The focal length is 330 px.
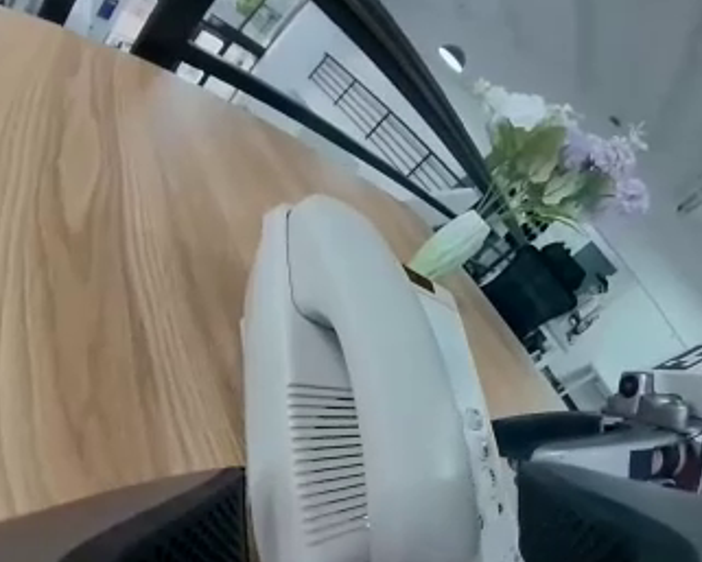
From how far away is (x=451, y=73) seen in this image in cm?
509.0

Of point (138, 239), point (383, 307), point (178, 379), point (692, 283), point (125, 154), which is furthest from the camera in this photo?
point (692, 283)

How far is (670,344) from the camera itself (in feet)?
11.590

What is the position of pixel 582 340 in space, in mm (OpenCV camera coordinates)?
(3511, 859, 4256)

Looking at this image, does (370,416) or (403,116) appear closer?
(370,416)

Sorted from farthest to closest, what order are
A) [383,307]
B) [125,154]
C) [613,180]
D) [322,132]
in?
[322,132] > [613,180] > [125,154] > [383,307]

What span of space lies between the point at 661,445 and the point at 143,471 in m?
0.258

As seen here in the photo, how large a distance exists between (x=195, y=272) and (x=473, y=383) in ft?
0.606

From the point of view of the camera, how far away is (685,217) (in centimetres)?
348.7

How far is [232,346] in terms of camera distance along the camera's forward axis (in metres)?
0.165

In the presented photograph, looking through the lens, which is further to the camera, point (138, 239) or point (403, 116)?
point (403, 116)

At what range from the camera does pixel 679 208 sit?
3.547 metres

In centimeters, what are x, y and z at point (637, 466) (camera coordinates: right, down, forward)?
(16.4, 10.6, 13.2)

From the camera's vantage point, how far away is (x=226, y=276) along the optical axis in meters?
0.199

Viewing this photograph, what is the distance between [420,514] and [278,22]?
25.193ft

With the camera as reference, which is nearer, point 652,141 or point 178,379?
point 178,379

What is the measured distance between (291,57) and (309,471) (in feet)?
24.295

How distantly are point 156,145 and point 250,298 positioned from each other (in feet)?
0.619

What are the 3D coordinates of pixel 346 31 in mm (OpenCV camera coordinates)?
(-17, -432, 509)

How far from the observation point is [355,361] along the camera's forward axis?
0.096 m

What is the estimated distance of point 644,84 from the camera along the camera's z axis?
8.779 feet

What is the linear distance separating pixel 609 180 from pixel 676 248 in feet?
18.428

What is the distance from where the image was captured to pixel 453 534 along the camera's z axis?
0.075 meters
